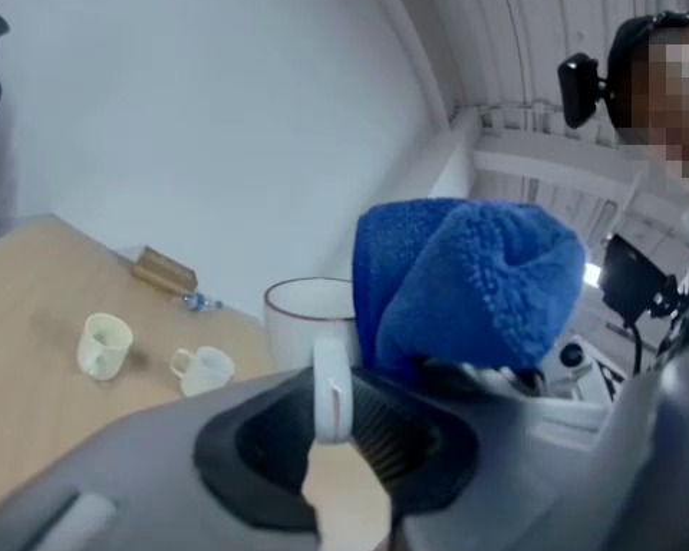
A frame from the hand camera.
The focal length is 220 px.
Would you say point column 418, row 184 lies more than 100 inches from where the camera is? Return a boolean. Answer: false
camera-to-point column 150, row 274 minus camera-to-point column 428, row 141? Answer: -32.2 inches
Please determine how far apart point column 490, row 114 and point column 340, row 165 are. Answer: 56.4 inches
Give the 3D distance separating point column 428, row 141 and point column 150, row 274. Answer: 71.4 inches
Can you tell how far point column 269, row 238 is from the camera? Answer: 36.7 inches
